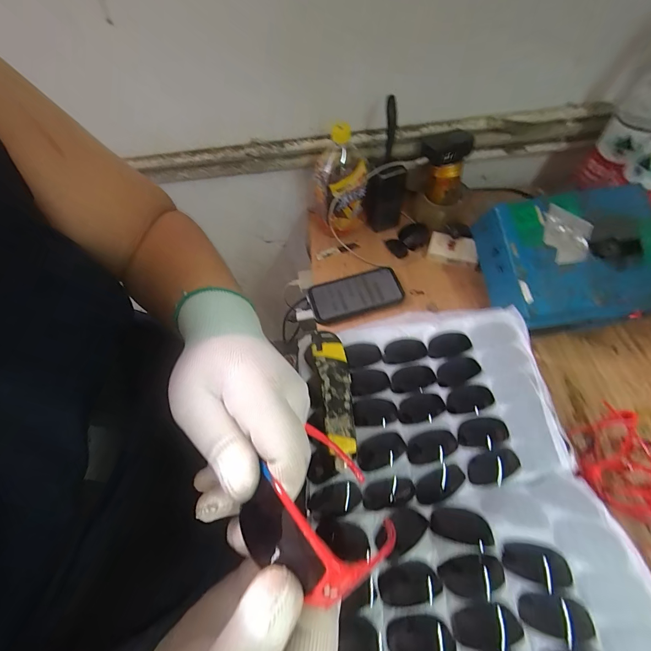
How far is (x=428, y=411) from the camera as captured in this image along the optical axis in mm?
390

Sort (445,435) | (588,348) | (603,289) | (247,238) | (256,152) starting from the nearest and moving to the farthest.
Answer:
(445,435), (603,289), (588,348), (256,152), (247,238)

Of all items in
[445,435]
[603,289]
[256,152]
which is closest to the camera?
[445,435]

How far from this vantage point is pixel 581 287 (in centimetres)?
44.9

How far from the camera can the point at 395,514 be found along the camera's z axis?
1.063 ft

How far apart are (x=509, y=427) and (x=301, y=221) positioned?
1.927ft

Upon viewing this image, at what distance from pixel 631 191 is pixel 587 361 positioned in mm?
259

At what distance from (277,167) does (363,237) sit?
213mm

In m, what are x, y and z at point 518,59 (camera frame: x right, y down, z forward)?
(0.286, -0.394, 0.473)

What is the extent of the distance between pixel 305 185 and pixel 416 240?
0.814 feet

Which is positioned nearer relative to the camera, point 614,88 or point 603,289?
point 603,289

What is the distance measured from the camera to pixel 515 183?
0.74 m

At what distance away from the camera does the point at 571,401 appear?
1.546 ft

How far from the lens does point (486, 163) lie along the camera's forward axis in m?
0.67

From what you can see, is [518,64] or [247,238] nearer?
[518,64]

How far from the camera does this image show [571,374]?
0.50 meters

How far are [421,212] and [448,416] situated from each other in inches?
17.17

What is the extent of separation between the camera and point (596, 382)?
1.604 feet

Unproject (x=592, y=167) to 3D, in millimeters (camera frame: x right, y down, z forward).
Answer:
(508, -301, 608)

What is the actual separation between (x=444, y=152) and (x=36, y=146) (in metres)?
0.56

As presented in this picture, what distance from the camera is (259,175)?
61.6 centimetres

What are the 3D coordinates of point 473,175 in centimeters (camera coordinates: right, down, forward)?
(32.4, -32.6, 69.9)

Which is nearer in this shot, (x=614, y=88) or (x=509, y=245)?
(x=509, y=245)
